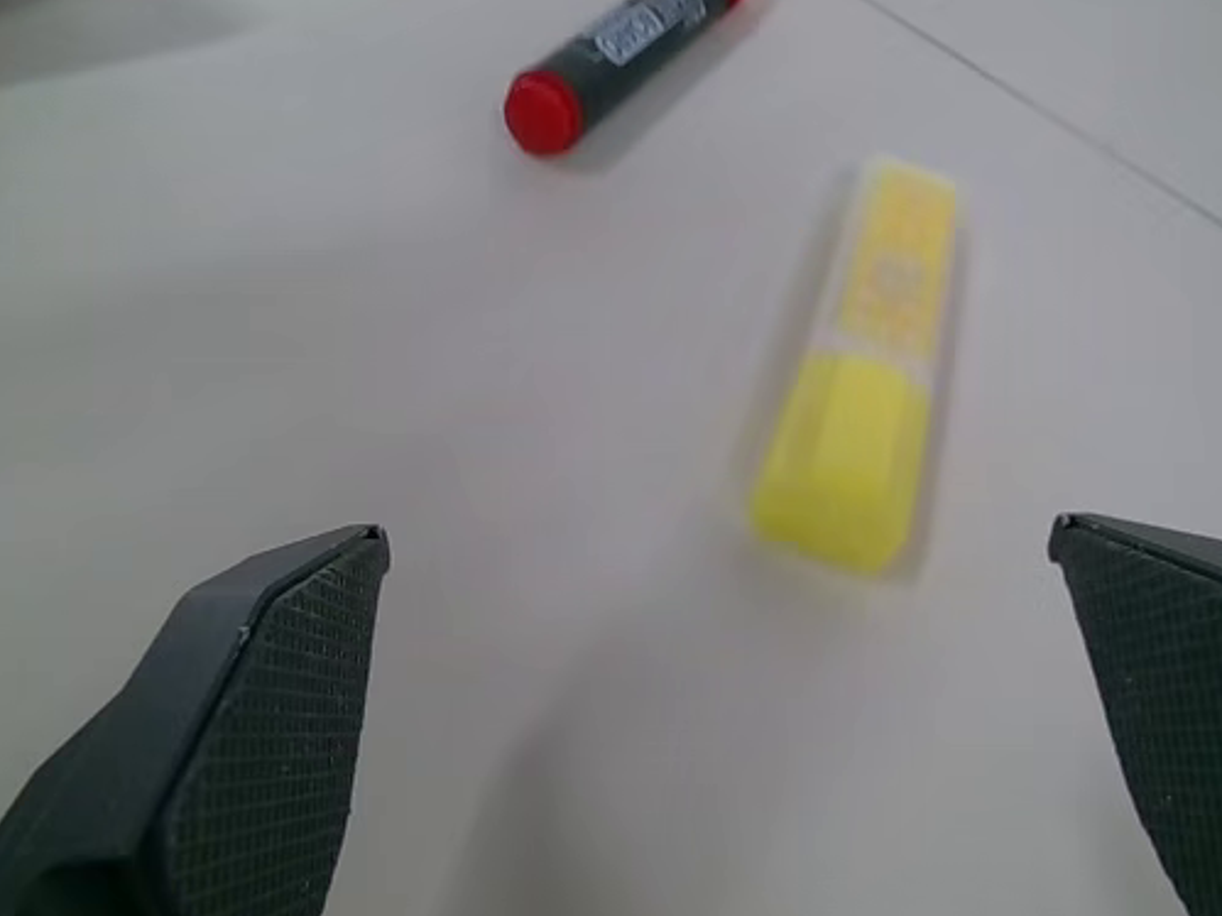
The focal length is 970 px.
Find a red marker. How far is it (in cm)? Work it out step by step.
Position in the image: (606, 62)
Edge pixels: (612, 11), (660, 67)
Span in pixels = √((660 − 612)² + (67 − 11)²) = 74 px
True span ≈ 1.6 cm
Depth = focal length × true span / span in pixels = 970 × 1.6 / 74 = 21.0 cm
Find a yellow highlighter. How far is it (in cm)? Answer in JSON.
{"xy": [833, 495], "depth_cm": 15.3}
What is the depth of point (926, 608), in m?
0.16
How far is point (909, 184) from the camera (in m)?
0.21
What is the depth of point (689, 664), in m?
0.14
